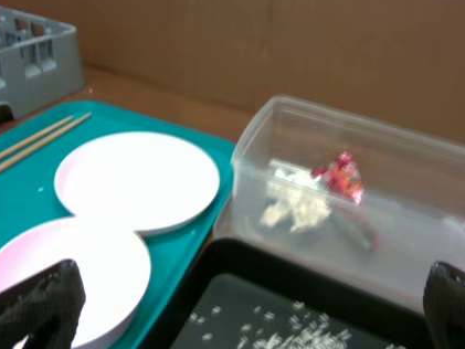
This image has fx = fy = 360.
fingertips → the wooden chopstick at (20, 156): 44.6 cm
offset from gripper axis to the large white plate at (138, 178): left 14.2 cm, then down 14.6 cm
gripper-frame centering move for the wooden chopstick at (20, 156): left 28.7 cm, then down 11.9 cm
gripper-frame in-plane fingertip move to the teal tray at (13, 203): left 25.6 cm, then down 14.0 cm
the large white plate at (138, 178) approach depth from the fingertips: 31.5 cm
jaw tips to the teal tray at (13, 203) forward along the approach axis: 24.6 cm
